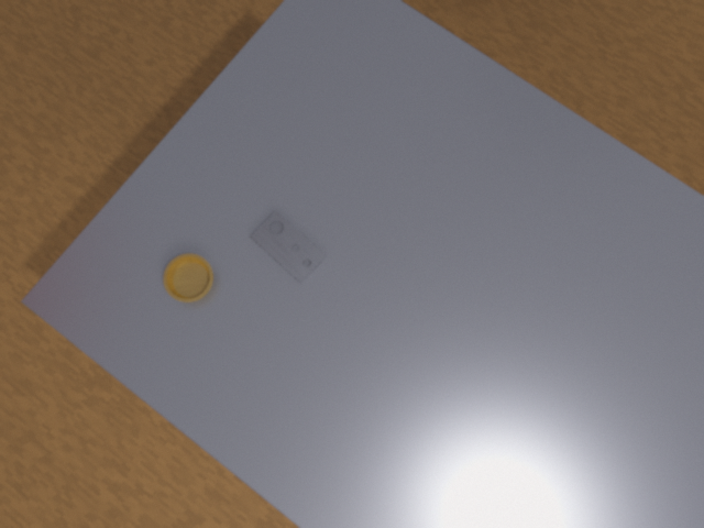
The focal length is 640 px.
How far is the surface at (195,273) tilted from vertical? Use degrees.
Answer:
90
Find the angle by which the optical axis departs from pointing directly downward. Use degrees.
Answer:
13
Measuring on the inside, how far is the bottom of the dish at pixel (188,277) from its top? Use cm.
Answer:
1.7
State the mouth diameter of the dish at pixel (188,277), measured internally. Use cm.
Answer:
6.3
